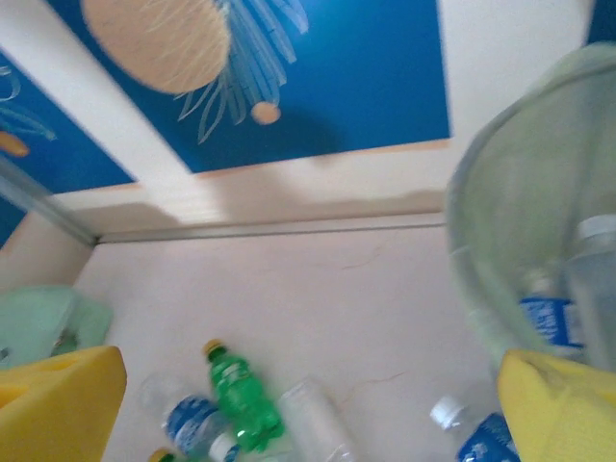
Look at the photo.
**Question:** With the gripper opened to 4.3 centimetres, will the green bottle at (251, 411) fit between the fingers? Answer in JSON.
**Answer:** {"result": false}

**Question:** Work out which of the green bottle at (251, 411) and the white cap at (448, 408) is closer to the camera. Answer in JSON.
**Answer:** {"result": "white cap"}

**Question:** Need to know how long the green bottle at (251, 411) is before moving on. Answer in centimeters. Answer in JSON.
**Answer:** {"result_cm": 16.0}

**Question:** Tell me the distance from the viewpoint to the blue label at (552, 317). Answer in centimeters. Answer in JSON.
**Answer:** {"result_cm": 34.1}

